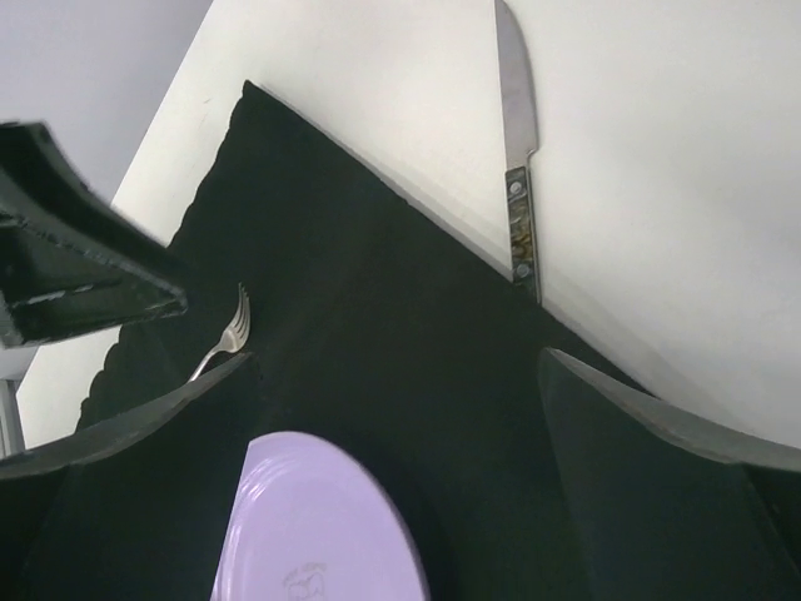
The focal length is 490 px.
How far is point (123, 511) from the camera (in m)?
0.078
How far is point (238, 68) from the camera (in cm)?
47.9
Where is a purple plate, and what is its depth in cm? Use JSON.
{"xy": [318, 532], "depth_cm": 29.1}
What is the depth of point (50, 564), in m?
0.064
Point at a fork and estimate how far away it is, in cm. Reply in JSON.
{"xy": [238, 331], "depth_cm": 38.1}
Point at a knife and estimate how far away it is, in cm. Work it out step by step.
Position in the image: (521, 138)
Opposite edges: (506, 152), (536, 150)
Size in pixels = sqrt((536 - 506)^2 + (152 - 150)^2) = 30 px
True size: about 1.7 cm
Distance from the camera = focal length * true size / size in pixels = 490 * 1.7 / 30 = 27.8 cm
